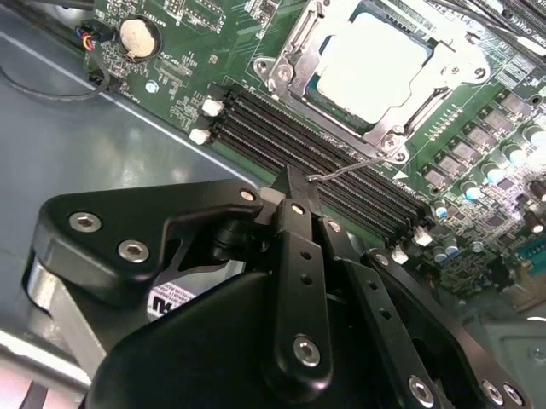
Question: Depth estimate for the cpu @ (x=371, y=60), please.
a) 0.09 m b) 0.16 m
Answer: b)

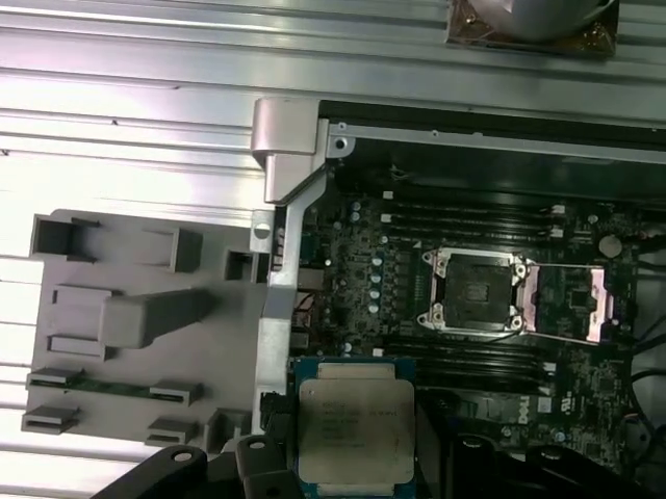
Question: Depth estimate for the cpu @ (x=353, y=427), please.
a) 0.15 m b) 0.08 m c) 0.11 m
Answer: a)

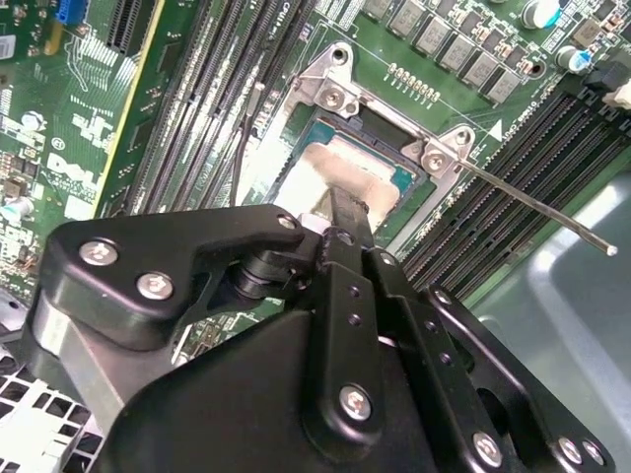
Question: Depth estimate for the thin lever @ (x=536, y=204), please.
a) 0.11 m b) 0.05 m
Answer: a)

